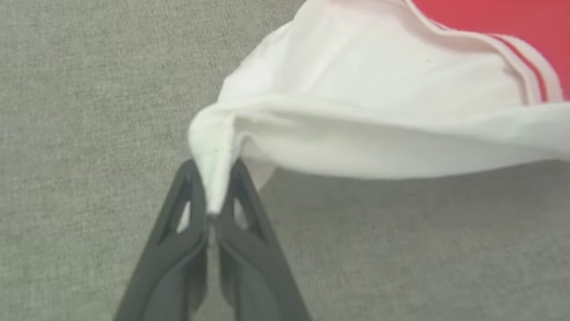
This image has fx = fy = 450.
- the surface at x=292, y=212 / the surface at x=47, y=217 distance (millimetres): 93
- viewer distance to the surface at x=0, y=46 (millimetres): 210
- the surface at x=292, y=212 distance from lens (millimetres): 176
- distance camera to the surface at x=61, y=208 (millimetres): 165
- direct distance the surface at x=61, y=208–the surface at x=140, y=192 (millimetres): 31
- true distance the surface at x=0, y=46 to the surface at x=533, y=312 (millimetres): 258
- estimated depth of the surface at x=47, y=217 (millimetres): 163
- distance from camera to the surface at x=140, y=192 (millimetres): 173
